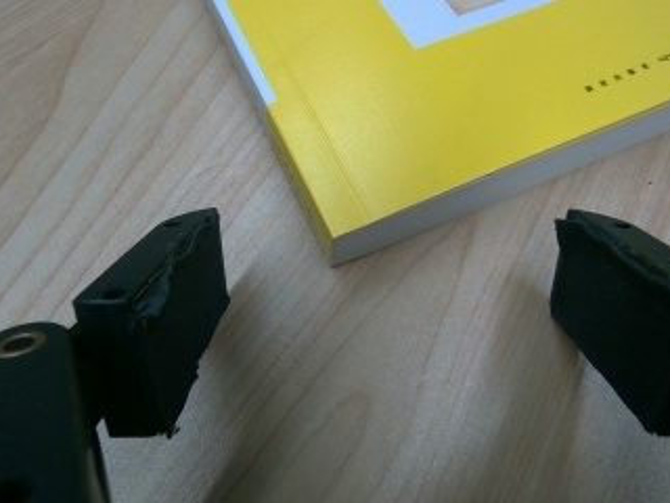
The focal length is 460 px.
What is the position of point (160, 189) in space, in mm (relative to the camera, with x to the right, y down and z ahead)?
(-44, -16, 118)

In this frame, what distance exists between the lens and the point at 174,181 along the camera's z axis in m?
0.119

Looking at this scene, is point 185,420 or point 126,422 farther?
point 185,420

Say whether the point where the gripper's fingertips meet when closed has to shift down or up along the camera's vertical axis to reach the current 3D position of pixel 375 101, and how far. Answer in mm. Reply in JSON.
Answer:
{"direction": "up", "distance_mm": 37}

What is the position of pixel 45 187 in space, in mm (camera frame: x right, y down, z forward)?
(-74, -16, 120)

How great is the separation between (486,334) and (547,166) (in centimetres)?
4.4

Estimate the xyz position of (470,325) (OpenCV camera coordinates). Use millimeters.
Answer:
(30, 17, 100)

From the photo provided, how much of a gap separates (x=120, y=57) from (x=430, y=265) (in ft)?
0.362

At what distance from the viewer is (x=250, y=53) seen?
0.370ft

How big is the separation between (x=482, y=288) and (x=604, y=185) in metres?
0.045

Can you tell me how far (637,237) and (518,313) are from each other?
0.032 metres

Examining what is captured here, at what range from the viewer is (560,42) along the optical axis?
0.111 metres

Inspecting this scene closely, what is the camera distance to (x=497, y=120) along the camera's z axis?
102mm

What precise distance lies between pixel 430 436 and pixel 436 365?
0.047ft

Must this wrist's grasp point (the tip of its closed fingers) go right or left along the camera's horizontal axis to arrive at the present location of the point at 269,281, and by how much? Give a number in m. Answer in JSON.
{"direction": "left", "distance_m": 0.031}

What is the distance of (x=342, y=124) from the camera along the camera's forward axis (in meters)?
0.103

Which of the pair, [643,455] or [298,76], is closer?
[643,455]

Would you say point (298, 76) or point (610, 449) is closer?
point (610, 449)

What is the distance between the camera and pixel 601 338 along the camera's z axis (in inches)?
3.06

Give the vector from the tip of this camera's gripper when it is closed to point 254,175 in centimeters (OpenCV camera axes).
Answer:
(-3.6, -2.2, 0.8)

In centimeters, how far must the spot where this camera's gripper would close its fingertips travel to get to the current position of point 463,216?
2.0

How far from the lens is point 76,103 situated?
13.1 cm

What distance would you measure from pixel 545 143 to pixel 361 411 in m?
0.071

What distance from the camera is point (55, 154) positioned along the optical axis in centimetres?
12.4

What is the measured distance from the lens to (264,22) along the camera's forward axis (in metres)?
0.117
